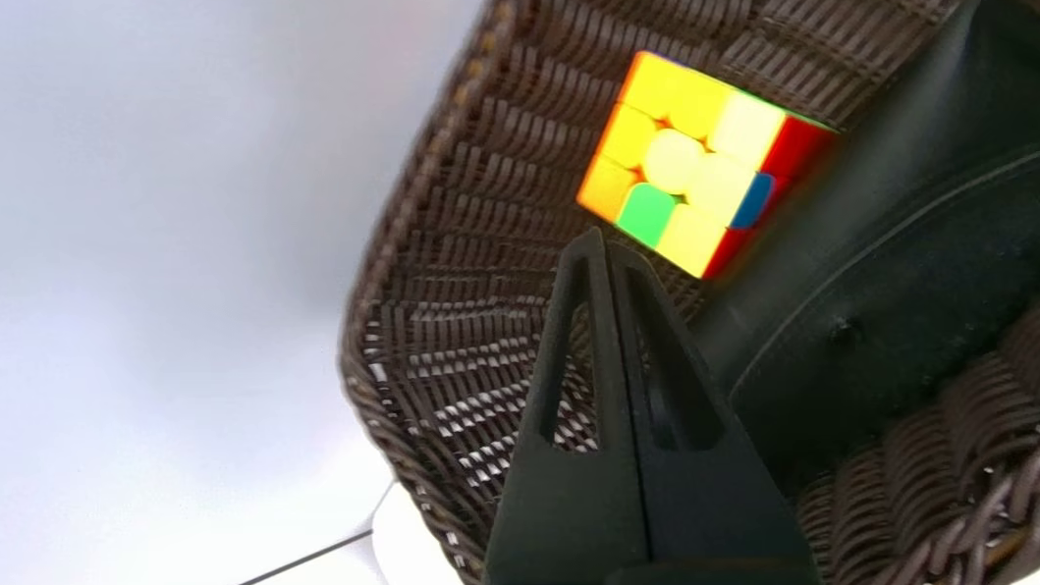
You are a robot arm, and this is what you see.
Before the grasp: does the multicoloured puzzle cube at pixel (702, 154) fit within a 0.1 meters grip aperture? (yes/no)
yes
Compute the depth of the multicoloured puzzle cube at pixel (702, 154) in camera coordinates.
188 millimeters
